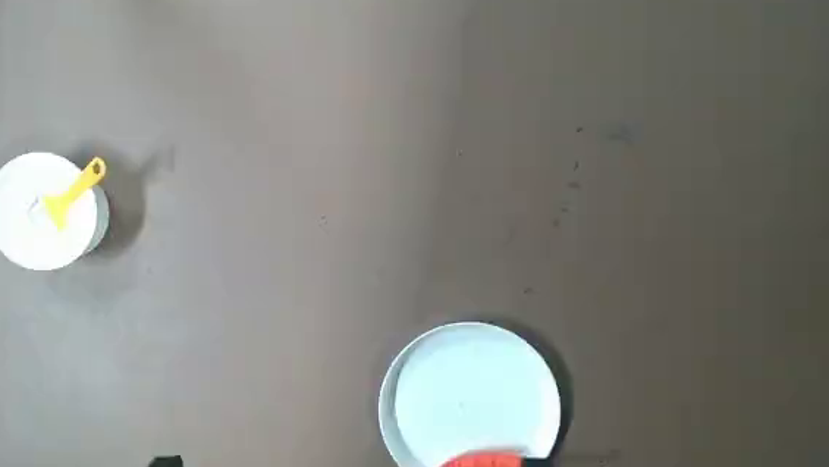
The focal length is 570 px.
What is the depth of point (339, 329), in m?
0.602
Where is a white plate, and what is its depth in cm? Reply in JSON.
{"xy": [468, 386], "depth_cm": 59.0}
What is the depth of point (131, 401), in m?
0.624
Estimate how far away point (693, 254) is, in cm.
57.0
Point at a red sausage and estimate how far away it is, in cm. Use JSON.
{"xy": [492, 466], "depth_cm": 57.3}
